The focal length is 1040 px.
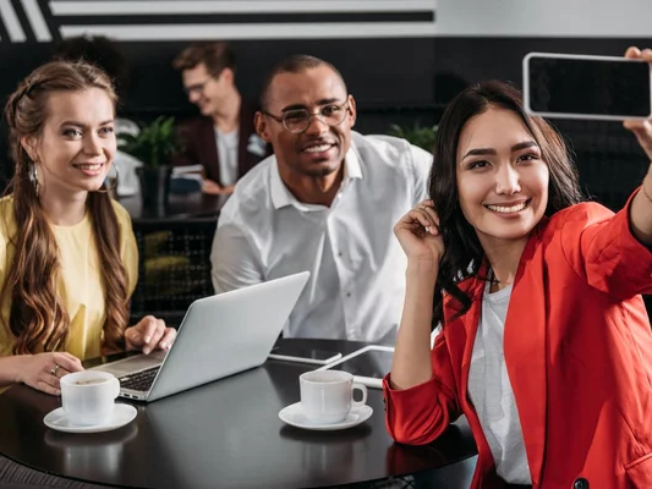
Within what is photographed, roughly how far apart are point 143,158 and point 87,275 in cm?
172

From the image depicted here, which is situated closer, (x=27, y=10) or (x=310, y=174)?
(x=310, y=174)

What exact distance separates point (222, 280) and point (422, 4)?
13.2ft

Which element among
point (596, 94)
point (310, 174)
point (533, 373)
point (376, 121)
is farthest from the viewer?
point (376, 121)

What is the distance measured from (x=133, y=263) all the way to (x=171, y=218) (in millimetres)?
1202

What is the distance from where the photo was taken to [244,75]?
22.2 feet

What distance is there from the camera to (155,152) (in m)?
4.24

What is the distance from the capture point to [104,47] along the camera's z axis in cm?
586

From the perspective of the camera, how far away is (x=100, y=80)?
263 cm

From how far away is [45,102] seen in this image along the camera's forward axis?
258 cm

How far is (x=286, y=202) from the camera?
3.03m

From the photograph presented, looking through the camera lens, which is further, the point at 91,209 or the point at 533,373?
the point at 91,209

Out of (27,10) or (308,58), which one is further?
(27,10)

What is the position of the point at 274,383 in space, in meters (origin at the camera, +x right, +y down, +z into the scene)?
(-0.11, 0.30, 2.22)

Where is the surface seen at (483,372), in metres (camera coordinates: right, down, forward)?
(0.28, 0.23, 1.85)

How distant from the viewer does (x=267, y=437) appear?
185cm

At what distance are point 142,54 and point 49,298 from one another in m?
4.55

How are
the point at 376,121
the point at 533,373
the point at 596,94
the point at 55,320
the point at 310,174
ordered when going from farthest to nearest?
the point at 376,121
the point at 310,174
the point at 55,320
the point at 533,373
the point at 596,94

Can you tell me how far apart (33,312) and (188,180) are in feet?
8.10

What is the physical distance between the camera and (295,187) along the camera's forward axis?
3.06 m

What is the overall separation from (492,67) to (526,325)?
487 centimetres

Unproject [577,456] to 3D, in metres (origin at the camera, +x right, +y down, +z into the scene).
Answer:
(0.42, 0.35, 1.71)

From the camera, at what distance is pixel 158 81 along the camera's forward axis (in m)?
6.75
